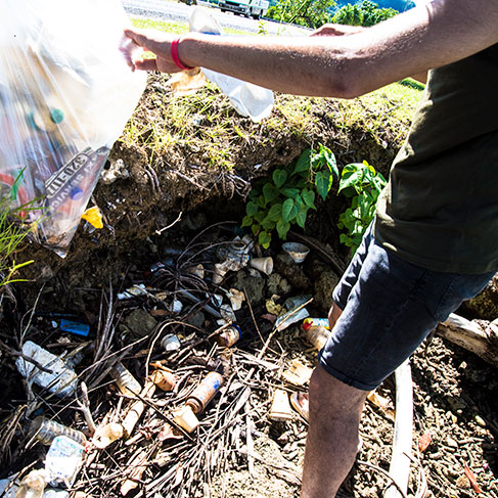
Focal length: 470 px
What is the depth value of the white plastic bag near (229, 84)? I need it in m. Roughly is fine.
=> 1.4
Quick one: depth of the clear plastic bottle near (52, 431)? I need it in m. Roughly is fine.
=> 1.4
